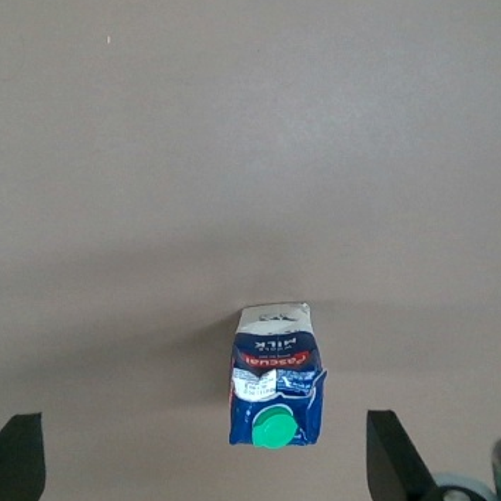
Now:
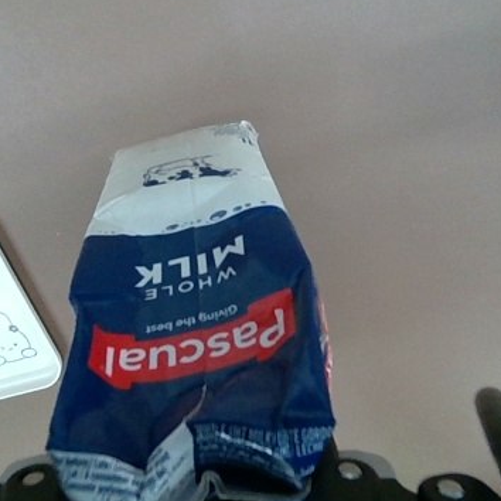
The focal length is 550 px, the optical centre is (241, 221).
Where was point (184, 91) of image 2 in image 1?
[65, 248]
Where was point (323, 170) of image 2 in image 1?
[165, 328]
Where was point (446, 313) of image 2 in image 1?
[255, 467]
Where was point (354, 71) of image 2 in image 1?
[197, 256]
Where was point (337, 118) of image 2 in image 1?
[181, 289]
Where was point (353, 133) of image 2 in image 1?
[191, 303]
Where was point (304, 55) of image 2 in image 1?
[162, 238]
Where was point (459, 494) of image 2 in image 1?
on the gripper
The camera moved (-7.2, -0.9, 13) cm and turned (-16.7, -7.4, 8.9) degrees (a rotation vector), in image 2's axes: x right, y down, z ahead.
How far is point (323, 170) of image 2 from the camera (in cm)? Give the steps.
Match in image 1: (165, 328)
Lens distortion: small
Without the rotation = (165, 328) rotated by (16.7, 7.4, -8.9) degrees = (242, 171)
Parallax in x = 242 - 323 = -81 px
Pixels from centre = 242 - 241 = 1 px
Depth = (focal length · move right - pixels from centre · move ahead) / parallax = (550 · (-7.2) - 1 · 13) / (-81) = (-3960 - 13) / (-81) = -3973 / (-81) = 49.0 cm
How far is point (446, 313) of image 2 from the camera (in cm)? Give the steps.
Match in image 1: (255, 467)
Lens distortion: small
Without the rotation = (255, 467) rotated by (16.7, 7.4, -8.9) degrees = (347, 285)
Parallax in x = 347 - 446 = -99 px
Pixels from centre = 347 - 241 = 106 px
Depth = (focal length · move right - pixels from centre · move ahead) / parallax = (550 · (-7.2) - 106 · 13) / (-99) = (-3960 - 1378) / (-99) = -5338 / (-99) = 53.9 cm
